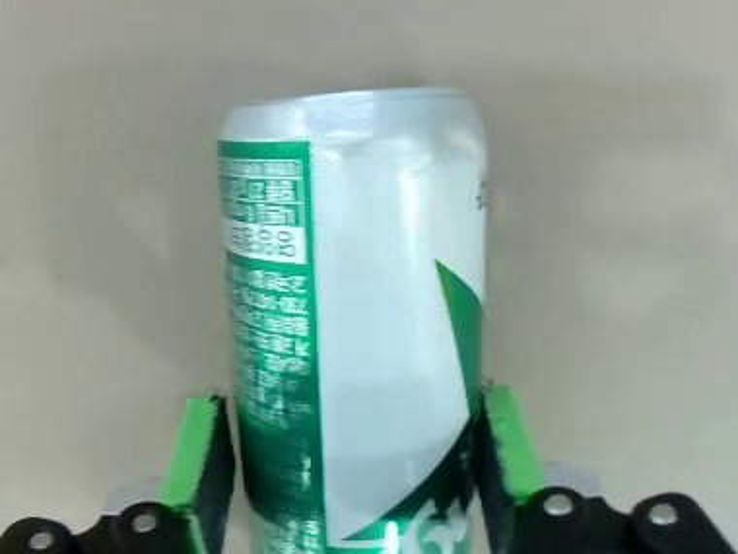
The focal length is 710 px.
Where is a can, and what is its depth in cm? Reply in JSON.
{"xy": [354, 191], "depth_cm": 11.3}
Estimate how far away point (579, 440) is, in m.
0.176
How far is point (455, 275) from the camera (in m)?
0.119
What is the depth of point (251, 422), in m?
0.127
